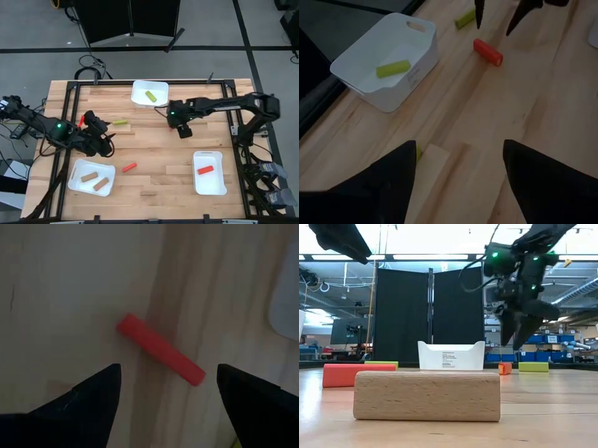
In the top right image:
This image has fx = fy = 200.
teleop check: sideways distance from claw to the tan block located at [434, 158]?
2 centimeters left
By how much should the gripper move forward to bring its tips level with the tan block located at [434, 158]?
20 centimeters
